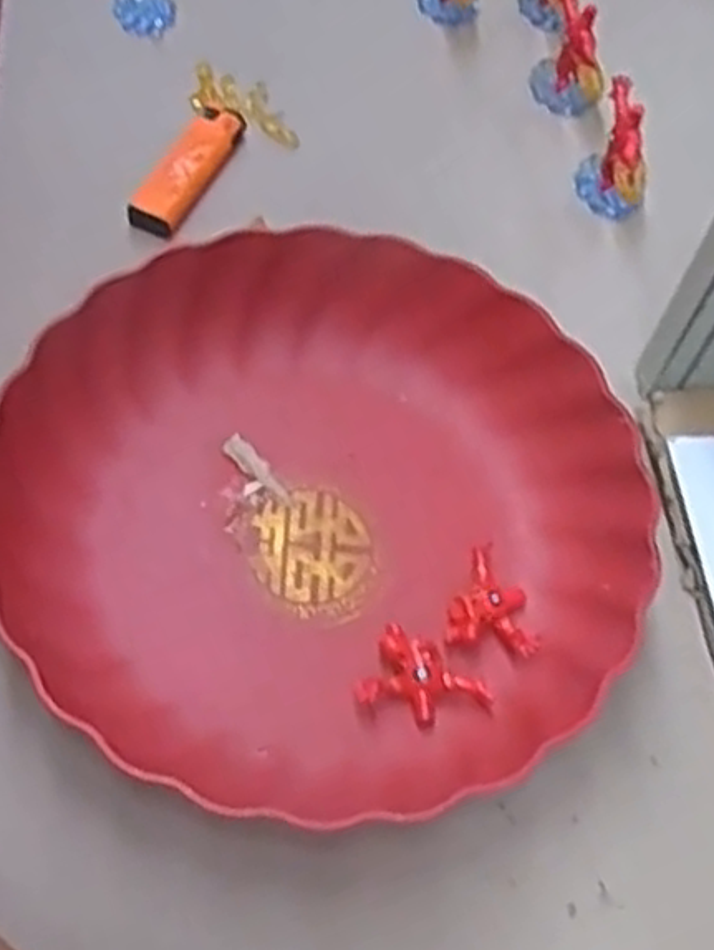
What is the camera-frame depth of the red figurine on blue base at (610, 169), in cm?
52.6
